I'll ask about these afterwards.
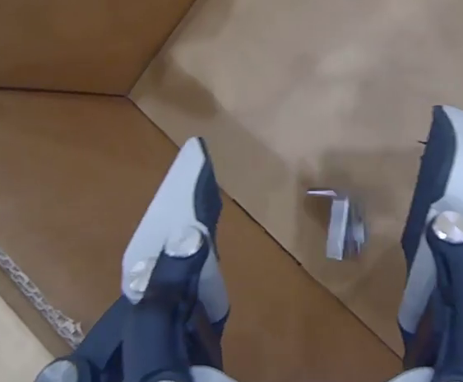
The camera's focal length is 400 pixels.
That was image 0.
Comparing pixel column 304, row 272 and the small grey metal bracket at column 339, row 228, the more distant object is pixel column 304, row 272.
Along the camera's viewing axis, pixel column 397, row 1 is 20.7 centimeters out.
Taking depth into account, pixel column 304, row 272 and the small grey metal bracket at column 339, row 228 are 7.6 centimeters apart.
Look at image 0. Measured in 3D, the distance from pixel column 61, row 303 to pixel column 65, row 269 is 1.4 centimeters.
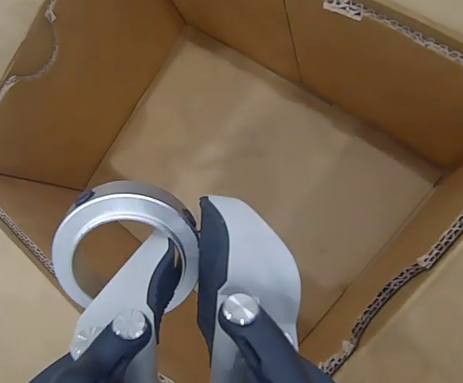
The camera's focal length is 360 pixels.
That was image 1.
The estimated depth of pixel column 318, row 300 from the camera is 31.8 centimeters.
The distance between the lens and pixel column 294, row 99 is 34.9 centimeters.
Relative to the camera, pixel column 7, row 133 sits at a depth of 28.0 centimeters.
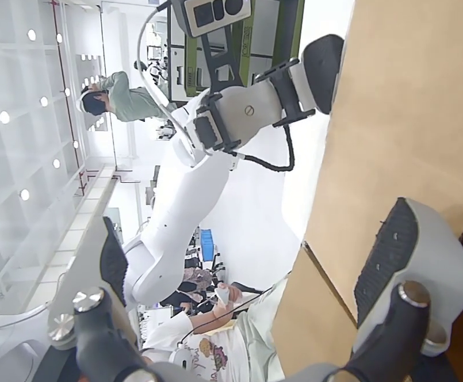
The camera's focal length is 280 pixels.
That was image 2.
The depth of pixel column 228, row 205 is 378.5 centimeters.
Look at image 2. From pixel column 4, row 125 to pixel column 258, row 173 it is 495.2 centimeters.
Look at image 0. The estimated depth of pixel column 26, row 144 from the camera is 19.7 centimeters.
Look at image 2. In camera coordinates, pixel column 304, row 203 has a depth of 56.1 centimeters.
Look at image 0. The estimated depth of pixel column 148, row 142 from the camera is 26.6 centimeters.
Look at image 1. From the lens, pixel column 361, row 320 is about 17.6 centimeters away.
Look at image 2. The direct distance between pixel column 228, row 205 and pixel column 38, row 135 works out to 456.1 centimeters.
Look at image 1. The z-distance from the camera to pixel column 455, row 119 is 21.3 centimeters.
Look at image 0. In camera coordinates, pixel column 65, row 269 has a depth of 16.1 centimeters.
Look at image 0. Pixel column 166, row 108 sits 28.6 centimeters from the camera.
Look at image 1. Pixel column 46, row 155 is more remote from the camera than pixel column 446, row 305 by 17.2 centimeters.
